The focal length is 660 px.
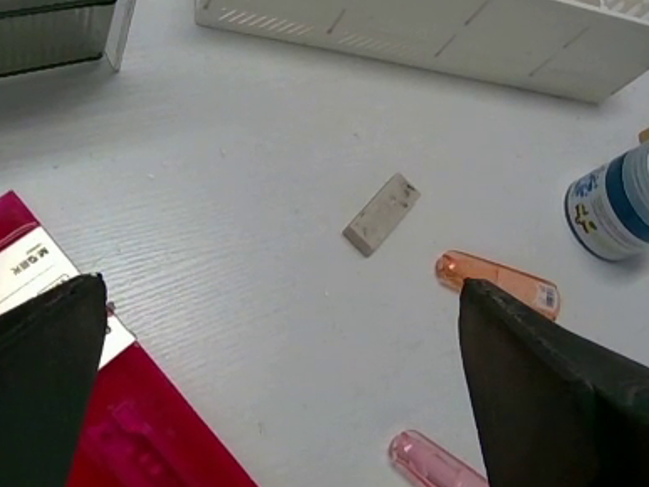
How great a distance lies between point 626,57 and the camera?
46.4 centimetres

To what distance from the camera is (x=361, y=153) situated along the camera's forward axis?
41.3 cm

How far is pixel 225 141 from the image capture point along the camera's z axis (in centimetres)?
37.7

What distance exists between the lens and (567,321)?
435mm

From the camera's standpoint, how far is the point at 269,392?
0.339 meters

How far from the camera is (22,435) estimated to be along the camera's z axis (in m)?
0.107

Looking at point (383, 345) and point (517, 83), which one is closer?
point (383, 345)

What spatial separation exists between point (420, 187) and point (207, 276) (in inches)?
6.10

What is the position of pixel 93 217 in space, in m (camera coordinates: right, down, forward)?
(-0.118, -0.013, 0.331)

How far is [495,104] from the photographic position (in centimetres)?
47.7

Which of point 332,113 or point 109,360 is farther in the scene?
point 332,113

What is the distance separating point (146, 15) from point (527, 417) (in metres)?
0.351

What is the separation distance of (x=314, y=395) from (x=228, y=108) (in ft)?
0.561

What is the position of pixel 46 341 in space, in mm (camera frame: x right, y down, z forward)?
(-50, 17, 116)

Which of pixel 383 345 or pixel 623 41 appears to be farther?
pixel 623 41

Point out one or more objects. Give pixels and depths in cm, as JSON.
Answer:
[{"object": "pink capsule", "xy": [441, 481], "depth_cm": 35.1}]

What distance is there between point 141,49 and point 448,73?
214 mm

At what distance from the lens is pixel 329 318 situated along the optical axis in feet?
1.202
